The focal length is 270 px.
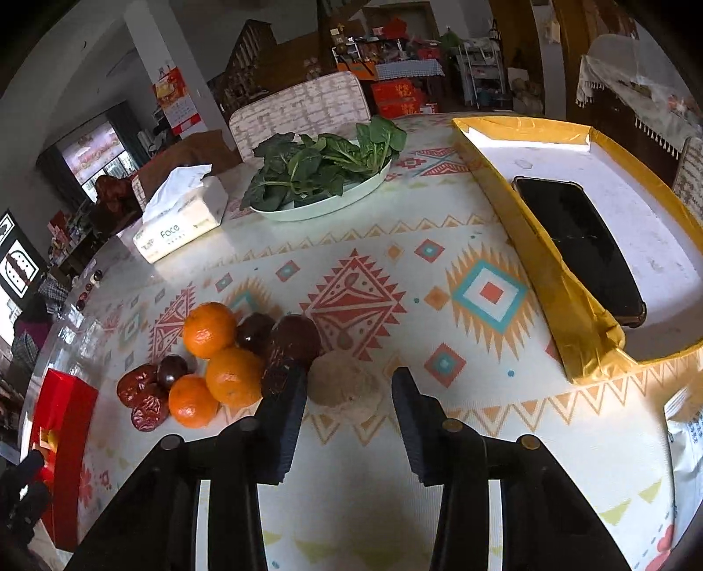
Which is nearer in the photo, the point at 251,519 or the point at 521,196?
the point at 251,519

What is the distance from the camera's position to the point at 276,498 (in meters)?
0.111

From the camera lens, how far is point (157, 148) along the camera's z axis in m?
2.001

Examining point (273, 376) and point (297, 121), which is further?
point (297, 121)

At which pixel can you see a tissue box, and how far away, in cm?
(180,220), 29.8 cm

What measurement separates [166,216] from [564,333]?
0.425 metres

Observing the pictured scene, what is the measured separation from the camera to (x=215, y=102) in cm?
191.2

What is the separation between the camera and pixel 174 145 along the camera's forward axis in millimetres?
656

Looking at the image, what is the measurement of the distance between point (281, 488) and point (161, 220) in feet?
1.161

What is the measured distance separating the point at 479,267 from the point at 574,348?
87mm

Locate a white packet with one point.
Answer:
(688, 444)

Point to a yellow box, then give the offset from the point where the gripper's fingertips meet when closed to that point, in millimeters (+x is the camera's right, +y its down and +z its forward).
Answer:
(558,281), offset (103, -47, -27)

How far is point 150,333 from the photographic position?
0.759 feet

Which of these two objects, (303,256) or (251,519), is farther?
(303,256)

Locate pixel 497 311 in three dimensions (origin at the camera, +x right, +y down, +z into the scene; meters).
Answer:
(0.089, 0.005, 0.142)

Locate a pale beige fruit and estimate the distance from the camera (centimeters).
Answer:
[345,387], 11.0 centimeters

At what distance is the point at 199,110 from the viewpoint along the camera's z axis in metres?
1.723

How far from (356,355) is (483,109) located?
3725 millimetres

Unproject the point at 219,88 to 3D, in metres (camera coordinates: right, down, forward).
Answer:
(-1.442, -2.427, 2.068)

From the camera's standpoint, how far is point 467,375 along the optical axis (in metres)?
0.126

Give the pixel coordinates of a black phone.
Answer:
(580, 244)

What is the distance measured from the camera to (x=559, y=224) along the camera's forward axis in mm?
148
